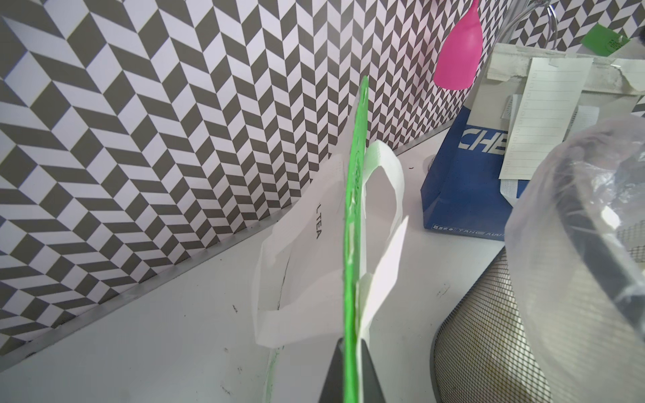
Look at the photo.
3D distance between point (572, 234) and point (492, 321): 4.9 in
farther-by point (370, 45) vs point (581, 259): 11.5 in
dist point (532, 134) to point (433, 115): 16.6 in
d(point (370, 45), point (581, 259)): 16.5 in
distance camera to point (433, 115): 26.7 in
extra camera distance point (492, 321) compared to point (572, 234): 3.7 in
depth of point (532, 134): 11.8 in
